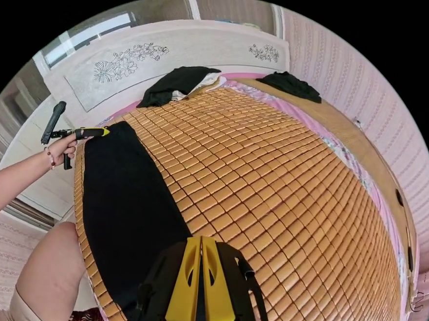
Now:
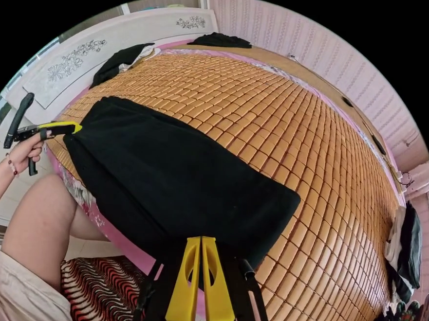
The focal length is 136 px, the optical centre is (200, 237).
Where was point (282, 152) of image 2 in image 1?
out of view
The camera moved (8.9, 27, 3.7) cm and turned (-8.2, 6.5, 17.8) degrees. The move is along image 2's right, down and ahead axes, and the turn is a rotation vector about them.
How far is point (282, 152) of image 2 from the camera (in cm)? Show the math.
Match in image 1: out of view, so can't triangulate
Depth ≈ 22.5 cm
